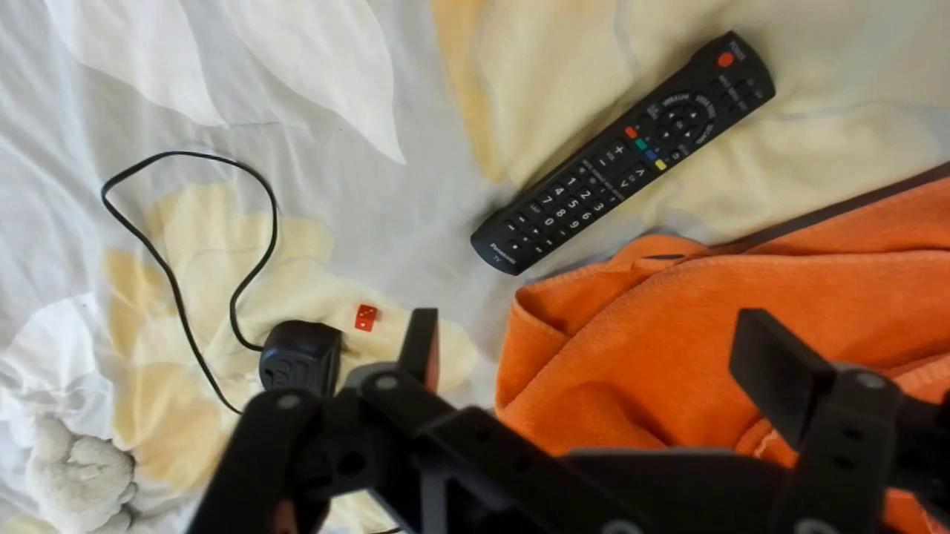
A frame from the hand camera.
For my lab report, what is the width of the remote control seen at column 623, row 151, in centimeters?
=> Close to 4.4 centimeters.
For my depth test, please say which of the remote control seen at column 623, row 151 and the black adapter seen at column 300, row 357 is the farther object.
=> That's the black adapter.
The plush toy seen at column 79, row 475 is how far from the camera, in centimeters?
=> Depth: 62.6 centimeters.
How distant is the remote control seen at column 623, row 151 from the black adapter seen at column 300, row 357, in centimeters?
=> Somewhere around 31.3 centimeters.
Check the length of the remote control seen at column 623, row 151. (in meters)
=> Looks like 0.212 meters.
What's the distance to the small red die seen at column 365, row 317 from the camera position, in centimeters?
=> The camera is 46.0 centimeters from the small red die seen at column 365, row 317.
